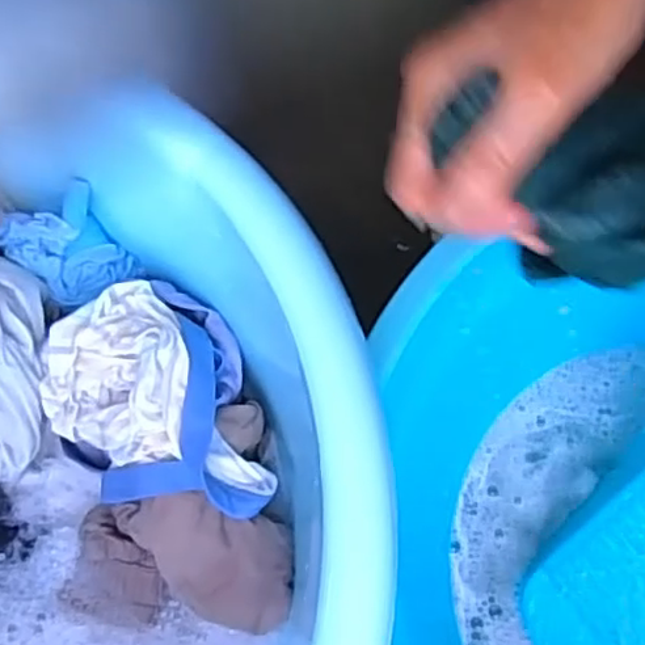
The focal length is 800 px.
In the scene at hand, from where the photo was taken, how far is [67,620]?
51.7 centimetres

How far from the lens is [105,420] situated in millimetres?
499

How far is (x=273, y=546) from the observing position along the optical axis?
1.635 feet

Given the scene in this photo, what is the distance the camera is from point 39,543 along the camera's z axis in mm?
535

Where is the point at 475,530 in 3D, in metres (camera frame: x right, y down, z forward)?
(0.107, 0.145, 0.545)

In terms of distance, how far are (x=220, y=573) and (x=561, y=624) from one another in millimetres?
230

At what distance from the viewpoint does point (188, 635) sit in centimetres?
50.6

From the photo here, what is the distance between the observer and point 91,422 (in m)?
0.511

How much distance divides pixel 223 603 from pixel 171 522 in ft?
0.197

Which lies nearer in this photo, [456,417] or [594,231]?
[594,231]

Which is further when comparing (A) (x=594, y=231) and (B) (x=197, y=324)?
(B) (x=197, y=324)

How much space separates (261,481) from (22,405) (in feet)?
0.504

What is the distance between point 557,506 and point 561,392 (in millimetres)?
83

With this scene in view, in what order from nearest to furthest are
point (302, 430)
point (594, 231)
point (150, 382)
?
1. point (594, 231)
2. point (150, 382)
3. point (302, 430)

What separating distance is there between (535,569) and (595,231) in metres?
0.307

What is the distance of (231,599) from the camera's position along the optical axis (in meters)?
0.488

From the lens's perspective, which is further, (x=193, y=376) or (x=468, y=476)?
(x=468, y=476)

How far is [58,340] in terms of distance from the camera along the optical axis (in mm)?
506

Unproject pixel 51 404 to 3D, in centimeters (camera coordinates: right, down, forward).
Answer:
(-16.7, 5.1, 50.1)

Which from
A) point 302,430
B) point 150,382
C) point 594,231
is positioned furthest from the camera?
point 302,430

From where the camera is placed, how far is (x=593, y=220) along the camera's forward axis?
0.303 metres

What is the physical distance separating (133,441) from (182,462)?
0.035m

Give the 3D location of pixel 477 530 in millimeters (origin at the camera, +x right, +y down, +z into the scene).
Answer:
(109, 145, 546)
